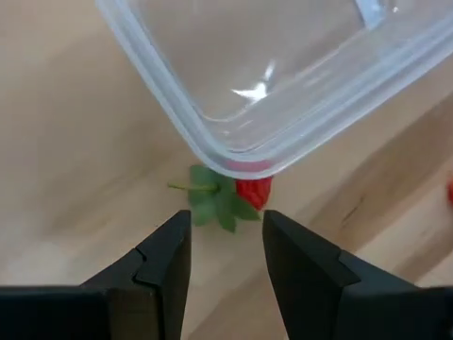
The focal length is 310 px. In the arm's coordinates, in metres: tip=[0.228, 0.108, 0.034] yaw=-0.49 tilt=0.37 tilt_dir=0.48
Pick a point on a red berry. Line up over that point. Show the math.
Red berry: pixel (252, 188)
Going straight down, the gripper lands at: (204, 205)
Gap right in the picture ≈ 0.023 m
Gap up in the picture ≈ 0.009 m
Picture right, in the arm's axes = (cos(yaw), sin(yaw)) = (cos(-0.49), sin(-0.49)) = (0.882, -0.471)
Picture up, in the arm's axes = (-sin(yaw), cos(yaw)) = (0.471, 0.882)
Move = gap right × picture right + gap up × picture up = 0.023 × (0.882, -0.471) + 0.009 × (0.471, 0.882) = (0.025, -0.003) m
New position = tip + move = (0.228, 0.108) + (0.025, -0.003) = (0.253, 0.105) m
Distance to move = √(0.025² + (-0.003)²) = 0.025 m
Already lined up (within 0.02 m)? 0.025 ≥ 0.02, so no
